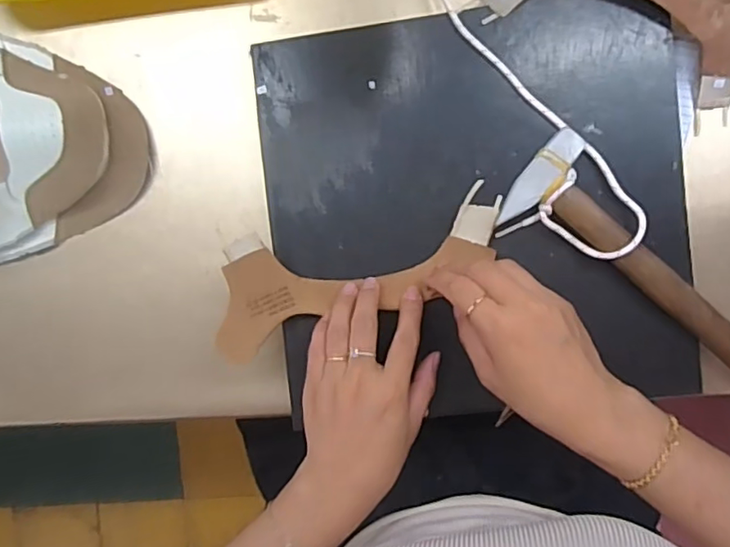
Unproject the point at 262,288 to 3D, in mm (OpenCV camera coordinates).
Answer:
(-76, 11, 422)

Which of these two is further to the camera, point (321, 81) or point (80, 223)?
point (80, 223)

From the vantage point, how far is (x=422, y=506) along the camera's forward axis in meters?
0.429

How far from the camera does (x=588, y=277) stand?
42.1 centimetres

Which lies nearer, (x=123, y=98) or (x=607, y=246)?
(x=607, y=246)

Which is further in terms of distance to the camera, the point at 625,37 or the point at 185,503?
the point at 185,503

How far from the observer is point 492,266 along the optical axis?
37.9 cm

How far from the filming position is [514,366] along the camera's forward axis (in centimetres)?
35.2

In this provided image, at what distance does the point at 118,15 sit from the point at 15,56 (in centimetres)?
8.7

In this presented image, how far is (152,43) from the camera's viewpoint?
461 mm

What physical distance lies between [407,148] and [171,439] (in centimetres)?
102.7

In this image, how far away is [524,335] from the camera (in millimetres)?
347

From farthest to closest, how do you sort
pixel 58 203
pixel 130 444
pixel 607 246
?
pixel 130 444
pixel 58 203
pixel 607 246

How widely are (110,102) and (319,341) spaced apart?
0.259 metres

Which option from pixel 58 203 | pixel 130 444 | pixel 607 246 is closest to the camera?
pixel 607 246

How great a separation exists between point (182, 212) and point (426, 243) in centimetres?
20.3

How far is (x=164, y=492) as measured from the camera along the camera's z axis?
1.249 m

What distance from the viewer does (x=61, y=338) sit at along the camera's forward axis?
0.491m

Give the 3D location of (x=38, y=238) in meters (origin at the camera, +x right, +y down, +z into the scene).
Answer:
(-0.272, -0.029, 0.474)

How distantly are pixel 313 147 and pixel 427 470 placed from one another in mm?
272

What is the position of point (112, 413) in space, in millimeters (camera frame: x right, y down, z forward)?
(-215, 119, 484)

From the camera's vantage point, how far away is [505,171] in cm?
42.0

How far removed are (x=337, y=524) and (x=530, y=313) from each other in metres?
0.184
